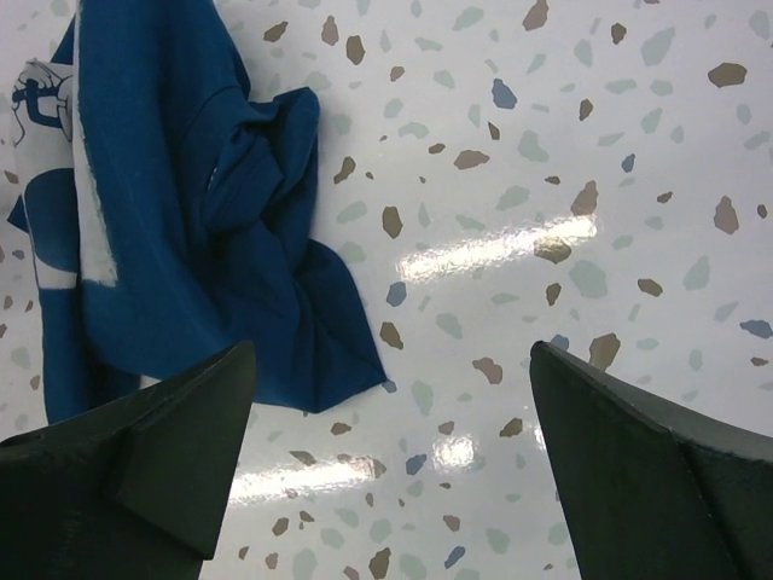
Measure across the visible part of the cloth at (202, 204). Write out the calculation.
True size ~ 16.4 cm
Edges: (31, 237), (317, 183)
Apparent size = sqrt((317 - 31)**2 + (237 - 183)**2) = 291 px
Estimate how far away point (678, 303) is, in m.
0.262
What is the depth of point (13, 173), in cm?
36.5
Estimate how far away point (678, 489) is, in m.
0.072
